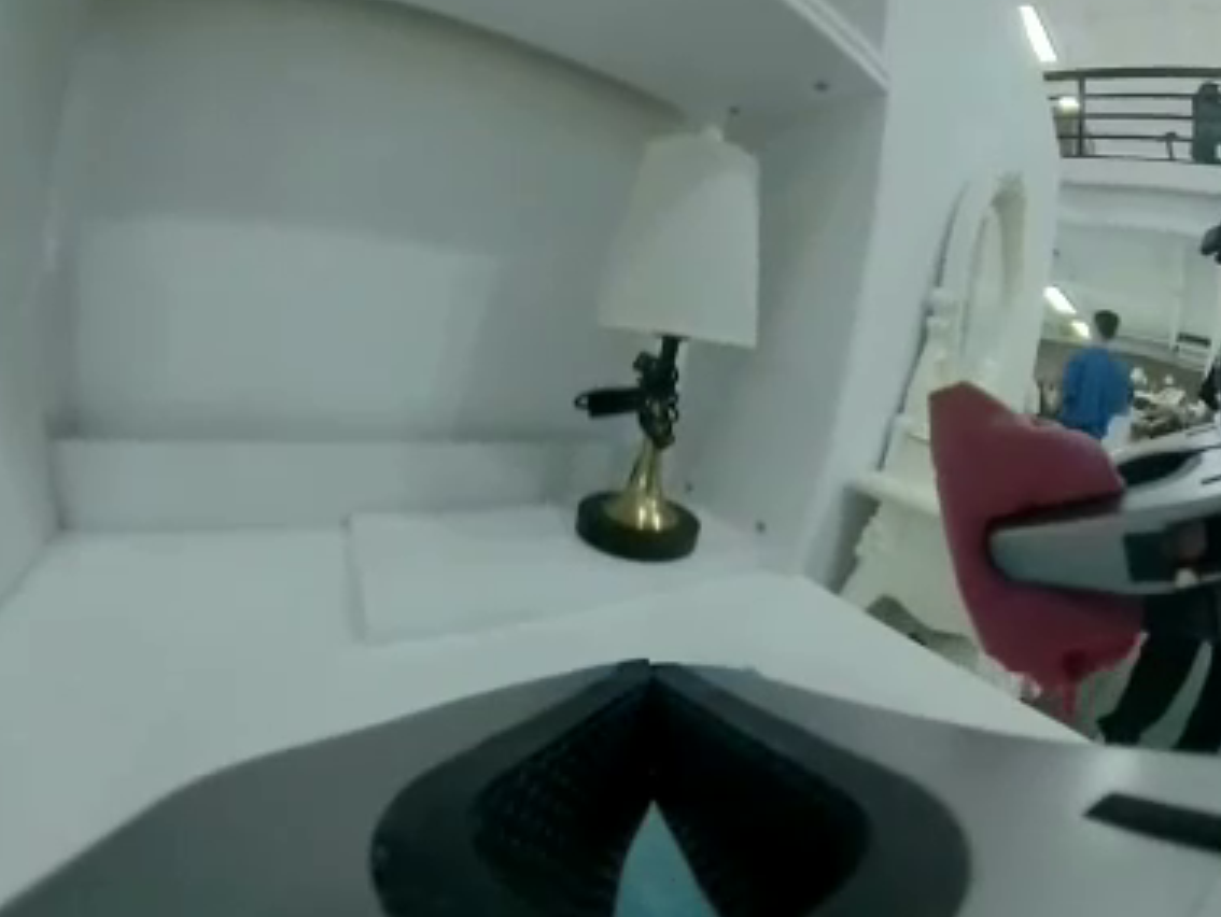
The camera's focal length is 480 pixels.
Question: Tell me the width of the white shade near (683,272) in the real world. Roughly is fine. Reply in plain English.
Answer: Something like 119 millimeters.

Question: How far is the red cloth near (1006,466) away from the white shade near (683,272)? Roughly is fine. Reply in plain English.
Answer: About 293 millimeters, straight-line.

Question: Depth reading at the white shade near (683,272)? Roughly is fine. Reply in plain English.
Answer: It's 393 millimeters away.

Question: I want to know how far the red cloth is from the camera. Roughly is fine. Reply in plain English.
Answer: Estimated at 158 millimeters.

